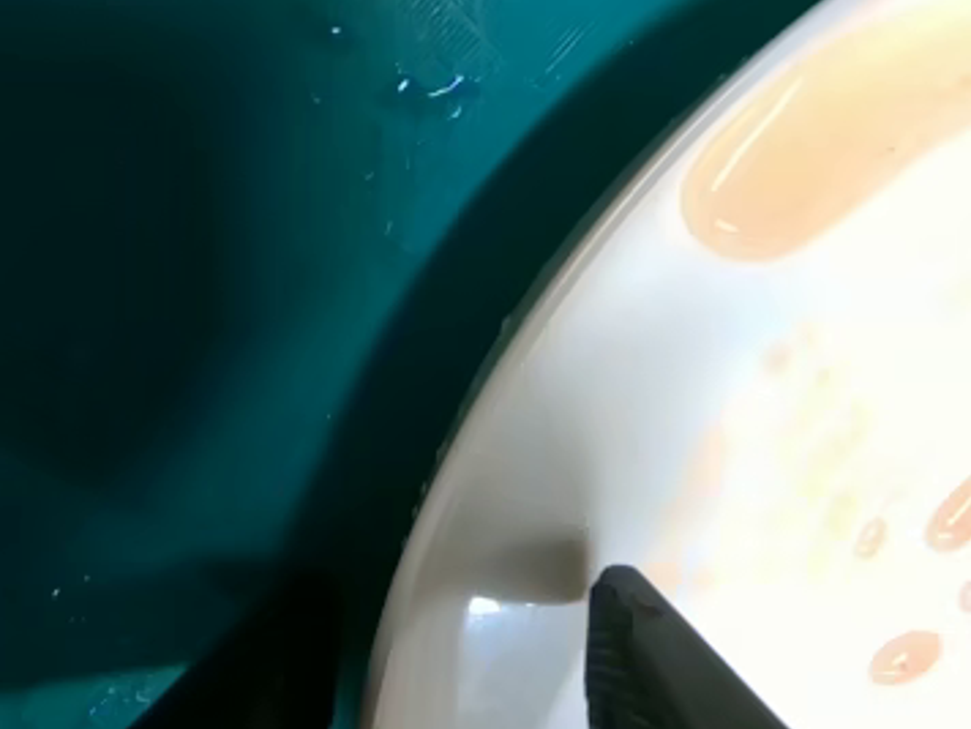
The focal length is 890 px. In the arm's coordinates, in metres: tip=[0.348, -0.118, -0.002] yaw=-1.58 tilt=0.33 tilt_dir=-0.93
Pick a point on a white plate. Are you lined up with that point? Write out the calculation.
White plate: at (904, 389)
Going straight down, the gripper lands at: (455, 605)
Error right in the image ~ 0.054 m
Error up in the image ~ 0.020 m
Image right, in the arm's axes = (cos(yaw), sin(yaw)) = (cos(-1.58), sin(-1.58)) = (-0.009, -1.000)
Image up, in the arm's axes = (-sin(yaw), cos(yaw)) = (1.000, -0.009)
Move = error right * image right + error up * image up = 0.054 * (-0.009, -1.000) + 0.020 * (1.000, -0.009) = (0.020, -0.054) m
Goal = tip + move = (0.348, -0.118) + (0.020, -0.054) = (0.368, -0.172) m
Length of the move = sqrt(0.020**2 + (-0.054)**2) = 0.058 m
Lined up (within 0.02 m)? 0.058 >= 0.02, so no
